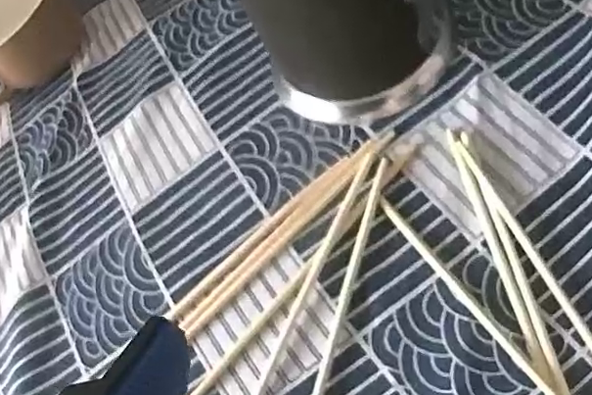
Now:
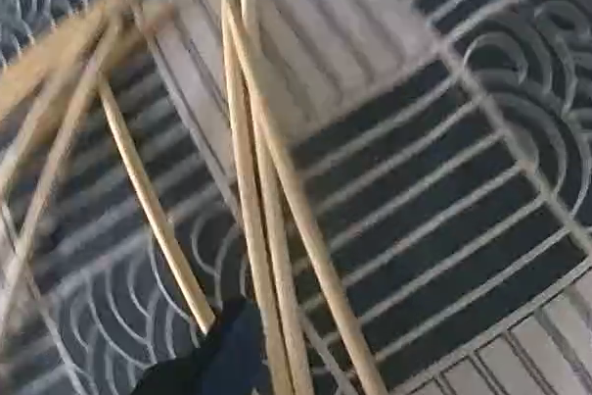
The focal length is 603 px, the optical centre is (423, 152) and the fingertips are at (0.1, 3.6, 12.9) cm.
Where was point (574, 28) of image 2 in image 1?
out of view
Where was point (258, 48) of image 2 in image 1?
[481, 165]
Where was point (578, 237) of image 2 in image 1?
out of view
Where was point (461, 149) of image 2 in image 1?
out of view
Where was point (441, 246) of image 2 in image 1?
out of view
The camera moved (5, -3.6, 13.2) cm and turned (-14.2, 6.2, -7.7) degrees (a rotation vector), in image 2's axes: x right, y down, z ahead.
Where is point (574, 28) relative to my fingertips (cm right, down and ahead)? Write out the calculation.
Match in image 1: out of view, so can't triangulate
Estimated depth: about 17.6 cm
Right of the camera: about 4.6 cm
Down from the camera: about -3.7 cm
Offset = (right, down, depth) - fingertips = (4.6, -3.7, 17.6) - (0.1, 3.6, 12.9) = (4.5, -7.3, 4.7) cm
If I closed now, would that point be between the fingertips? no
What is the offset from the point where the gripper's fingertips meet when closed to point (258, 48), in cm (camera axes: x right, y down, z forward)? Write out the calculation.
Match in image 1: (481, 165)
Lens distortion: small
With the camera's turn undone = (481, 165) rotated by (14.2, -6.2, 7.7) degrees = (424, 17)
Disparity in x = 424 - 258 = 166 px
Pixels from centre = 424 - 423 = 1 px
Depth = (focal length * move right - pixels from centre * move ahead) / disparity = (603 * 5 - 1 * 13.2) / 166 = (3015 - 13.2) / 166 = 3001.8 / 166 = 18.1 cm
Right of the camera: about -5.1 cm
Down from the camera: about -3.2 cm
Offset = (right, down, depth) - fingertips = (-5.1, -3.2, 18.1) - (0.1, 3.6, 12.9) = (-5.2, -6.8, 5.2) cm
If I closed now, would that point be between the fingertips? no
